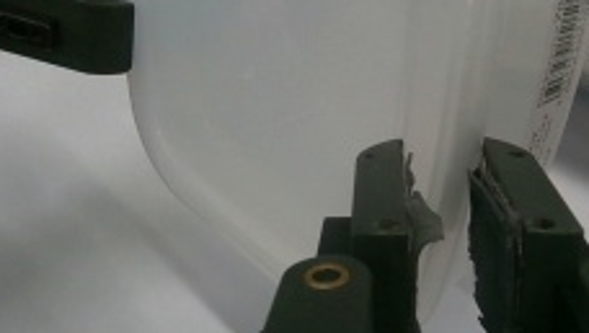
[request] dist point x=391, y=45 to point x=386, y=24? (Unit: millimeters) Tell me briefly.
[reply] Straight line: 4 millimetres.
[request] Point x=386, y=24 vs point x=499, y=220, which is nearer the lens? Answer in a sentence.
[reply] I'd say point x=499, y=220.
[request] How far do you reckon point x=432, y=104 is from point x=311, y=9? (Unit: millimeters) Tell me briefly.
[reply] About 47 millimetres, straight-line.
[request] Measure point x=375, y=161 to point x=499, y=220, straight line. (Unit: millimeters) Tell me briefly.
[reply] Around 25 millimetres, point to point.
[request] Report the depth value at point x=432, y=104. (Unit: millimeters) Answer in a sentence.
[reply] It's roughly 103 millimetres from the lens.
[request] What's the camera depth reading for point x=391, y=45? (Unit: millimeters) Tell me briefly.
[reply] Estimated at 113 millimetres.
[request] depth from camera for point x=375, y=161
(Unit: millimeters) Tell me briefly.
[reply] Close to 96 millimetres.
